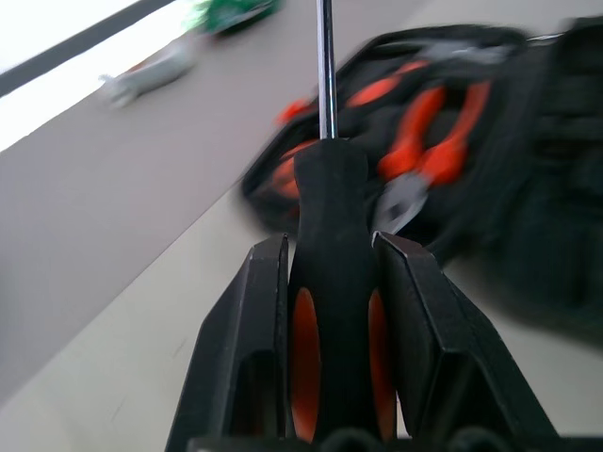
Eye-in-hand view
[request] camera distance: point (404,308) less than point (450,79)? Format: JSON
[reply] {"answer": true}
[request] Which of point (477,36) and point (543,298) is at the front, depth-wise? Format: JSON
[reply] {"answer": "point (543,298)"}
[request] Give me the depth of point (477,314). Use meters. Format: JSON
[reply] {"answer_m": 0.065}
